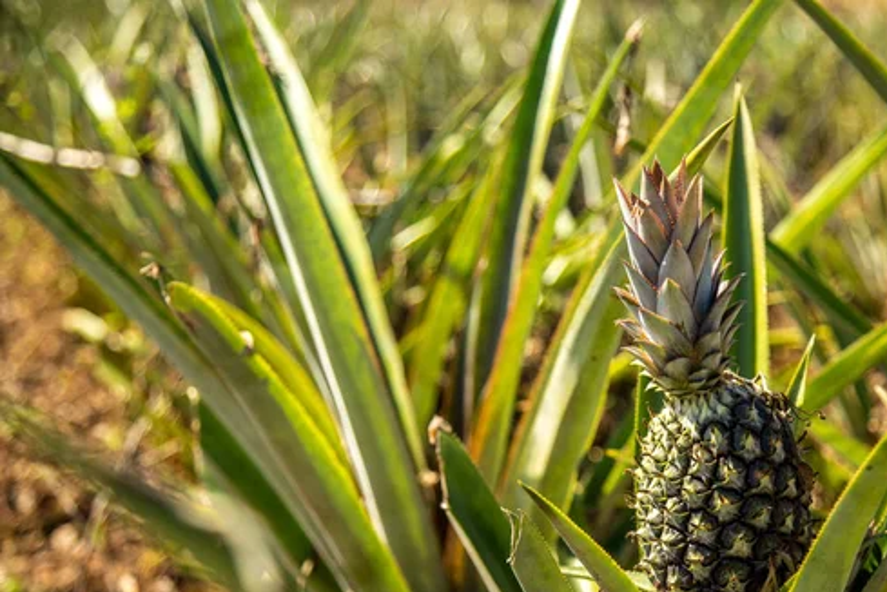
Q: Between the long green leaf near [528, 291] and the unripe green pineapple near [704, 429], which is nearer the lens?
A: The unripe green pineapple
